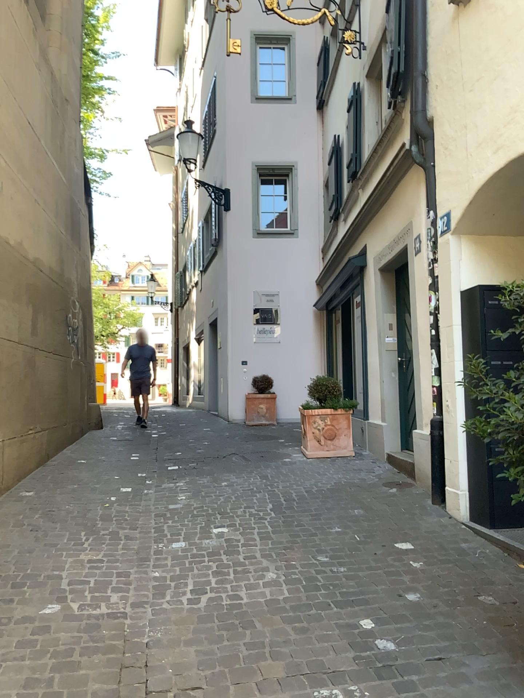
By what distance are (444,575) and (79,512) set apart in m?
2.78

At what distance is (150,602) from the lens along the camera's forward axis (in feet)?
9.90

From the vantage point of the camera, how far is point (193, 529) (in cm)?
420

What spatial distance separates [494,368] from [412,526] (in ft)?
7.38

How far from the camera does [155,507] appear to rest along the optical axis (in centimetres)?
477

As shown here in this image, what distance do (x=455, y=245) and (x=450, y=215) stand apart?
0.24 m

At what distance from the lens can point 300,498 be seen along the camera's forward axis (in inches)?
192

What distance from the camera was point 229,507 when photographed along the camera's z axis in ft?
15.5

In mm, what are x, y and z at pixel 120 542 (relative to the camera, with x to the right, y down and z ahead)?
(-959, 1313, 3926)

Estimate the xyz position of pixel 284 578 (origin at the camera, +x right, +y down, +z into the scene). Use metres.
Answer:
(0.12, 1.30, 3.30)

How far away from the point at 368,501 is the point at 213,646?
7.79 ft

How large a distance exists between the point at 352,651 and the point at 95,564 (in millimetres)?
1724

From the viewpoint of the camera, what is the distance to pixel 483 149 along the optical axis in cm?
390

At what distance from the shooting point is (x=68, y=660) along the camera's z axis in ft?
8.13

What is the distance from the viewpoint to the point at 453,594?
3.04m

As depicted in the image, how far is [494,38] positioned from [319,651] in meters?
3.73

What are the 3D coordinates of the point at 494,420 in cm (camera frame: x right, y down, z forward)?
(84, 27, 214)

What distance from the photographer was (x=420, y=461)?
4.97 metres
